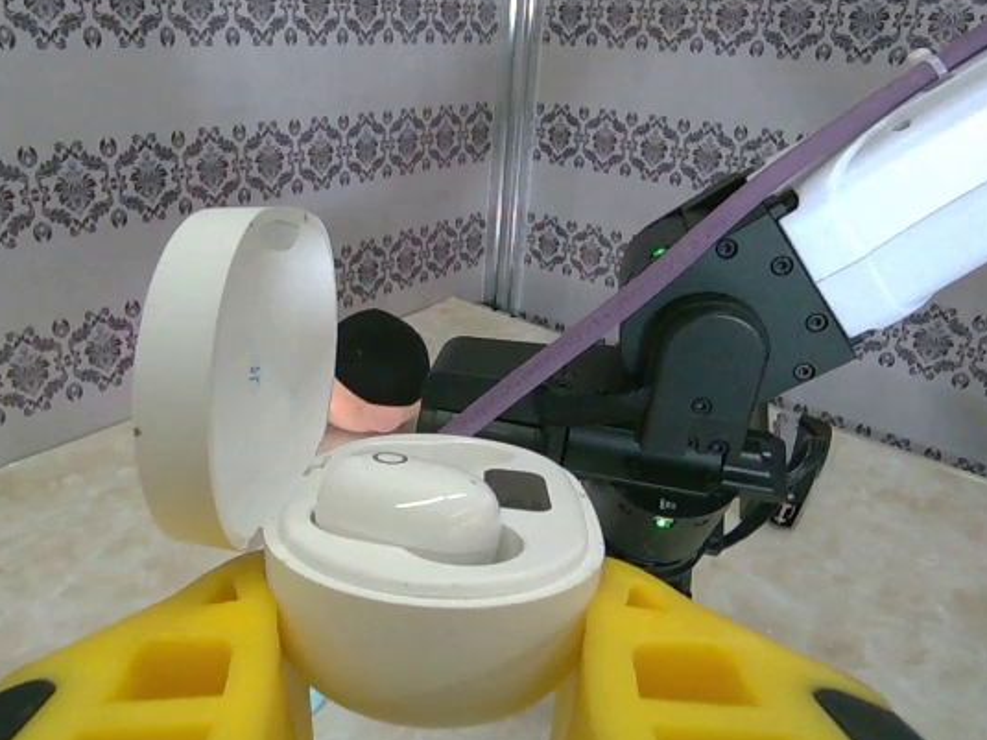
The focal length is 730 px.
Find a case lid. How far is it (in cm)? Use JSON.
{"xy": [225, 366], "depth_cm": 7.2}
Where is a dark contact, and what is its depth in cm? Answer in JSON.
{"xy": [515, 489], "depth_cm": 9.3}
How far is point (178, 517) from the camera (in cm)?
7.4
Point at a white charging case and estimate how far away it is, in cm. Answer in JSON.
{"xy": [438, 624], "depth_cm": 6.7}
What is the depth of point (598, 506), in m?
0.295
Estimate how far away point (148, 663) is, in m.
0.068
